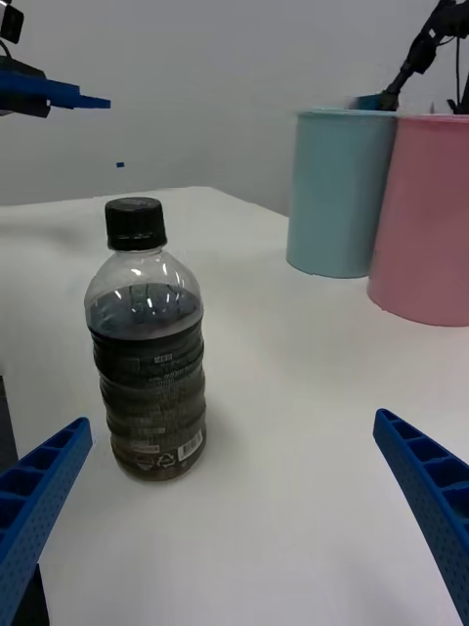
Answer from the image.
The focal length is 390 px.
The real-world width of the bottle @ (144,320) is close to 6.3 cm.
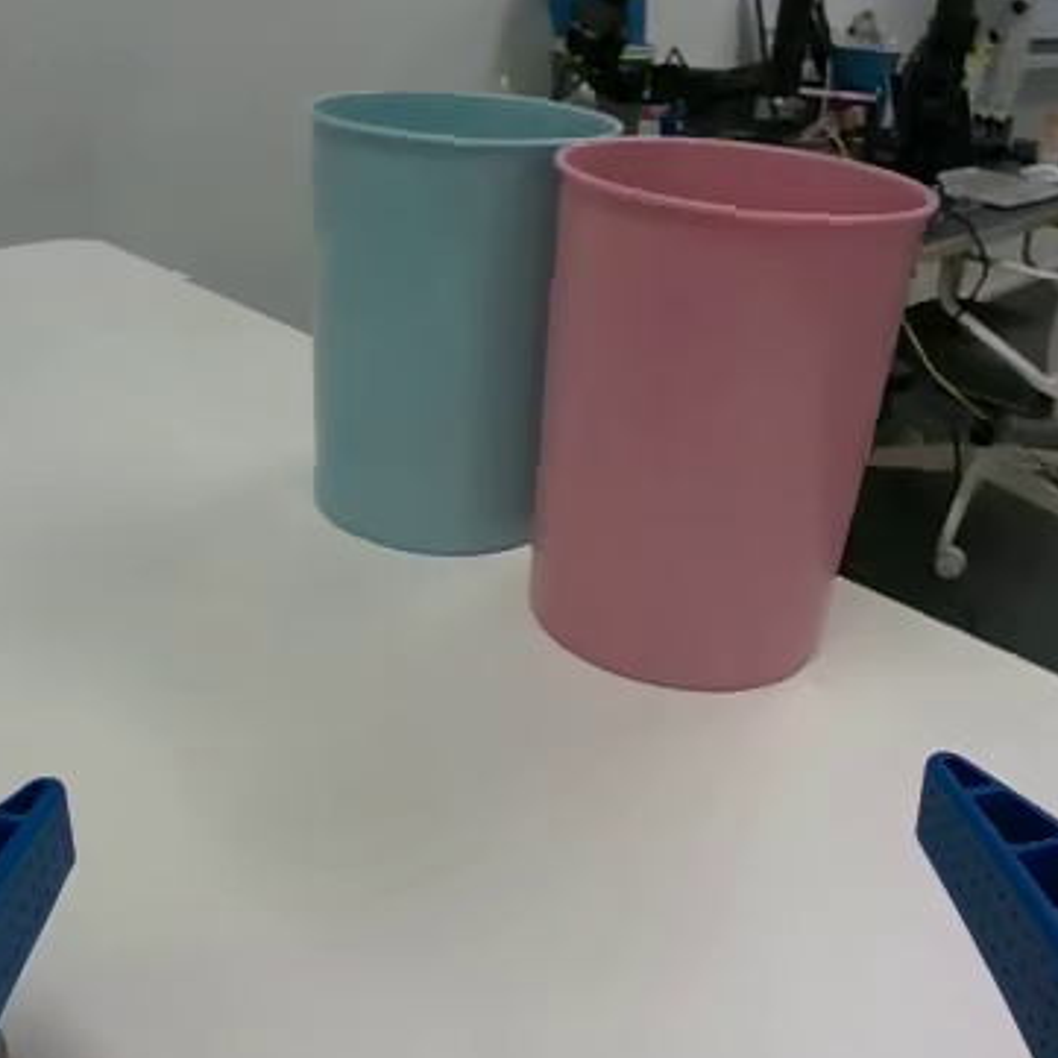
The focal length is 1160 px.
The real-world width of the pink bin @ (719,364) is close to 14.1 cm.
